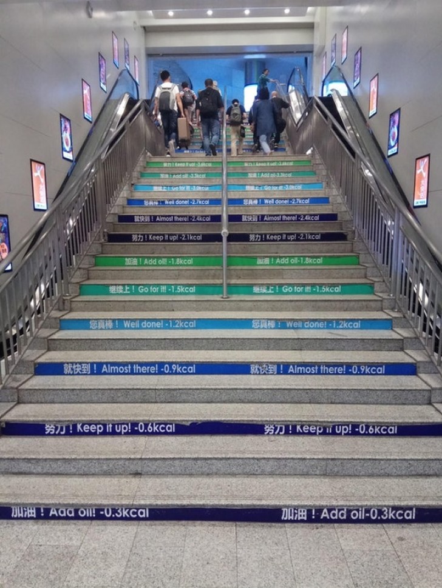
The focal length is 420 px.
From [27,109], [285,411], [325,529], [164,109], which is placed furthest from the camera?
[164,109]

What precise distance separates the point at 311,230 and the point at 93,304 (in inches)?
107

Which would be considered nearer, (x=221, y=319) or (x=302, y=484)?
(x=302, y=484)

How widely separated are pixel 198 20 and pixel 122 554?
14.5 metres

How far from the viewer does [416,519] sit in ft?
7.91

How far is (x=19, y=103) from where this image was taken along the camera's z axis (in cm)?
472

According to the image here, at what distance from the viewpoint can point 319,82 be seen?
13.5 meters

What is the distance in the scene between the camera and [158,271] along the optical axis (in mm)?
4566

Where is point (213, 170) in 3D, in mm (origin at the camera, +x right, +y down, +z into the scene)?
(-124, -2036, 6930)

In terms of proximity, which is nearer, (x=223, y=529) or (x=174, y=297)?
(x=223, y=529)

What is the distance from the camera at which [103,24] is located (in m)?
8.31

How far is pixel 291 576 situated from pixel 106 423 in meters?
1.50

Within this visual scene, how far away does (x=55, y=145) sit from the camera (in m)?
5.76

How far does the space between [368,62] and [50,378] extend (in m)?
7.49

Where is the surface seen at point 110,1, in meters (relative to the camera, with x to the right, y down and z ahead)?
(-2.02, -5.33, 7.69)

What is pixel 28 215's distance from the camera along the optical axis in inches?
193

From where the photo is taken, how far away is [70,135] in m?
6.36

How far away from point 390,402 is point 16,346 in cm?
298

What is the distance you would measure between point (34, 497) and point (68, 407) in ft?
2.35

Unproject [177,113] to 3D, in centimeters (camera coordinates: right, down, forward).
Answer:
(-86, -360, 841)

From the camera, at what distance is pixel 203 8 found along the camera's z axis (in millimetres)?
6238

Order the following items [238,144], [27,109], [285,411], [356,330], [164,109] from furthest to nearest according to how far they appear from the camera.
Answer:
1. [238,144]
2. [164,109]
3. [27,109]
4. [356,330]
5. [285,411]

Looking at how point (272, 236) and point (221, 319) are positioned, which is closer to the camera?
point (221, 319)
